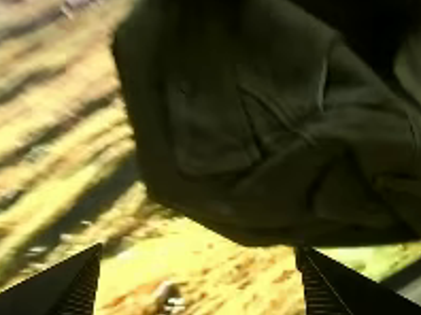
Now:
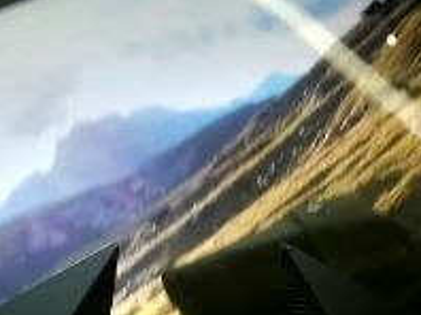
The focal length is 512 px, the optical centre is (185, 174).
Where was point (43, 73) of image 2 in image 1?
out of view
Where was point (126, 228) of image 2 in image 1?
out of view
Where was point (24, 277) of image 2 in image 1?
out of view
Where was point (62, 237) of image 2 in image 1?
out of view
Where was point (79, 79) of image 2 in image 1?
out of view
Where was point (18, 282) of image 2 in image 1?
out of view
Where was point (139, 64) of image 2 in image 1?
out of view
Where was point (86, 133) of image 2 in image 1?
out of view
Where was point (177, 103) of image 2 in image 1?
out of view
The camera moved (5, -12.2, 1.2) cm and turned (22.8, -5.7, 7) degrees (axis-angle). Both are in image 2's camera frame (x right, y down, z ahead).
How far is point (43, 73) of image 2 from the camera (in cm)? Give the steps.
Match in image 1: out of view, so can't triangulate
Estimated depth ≈ 61.2 cm
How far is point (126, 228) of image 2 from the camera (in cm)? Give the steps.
Match in image 1: out of view, so can't triangulate
Estimated depth ≈ 48.7 cm
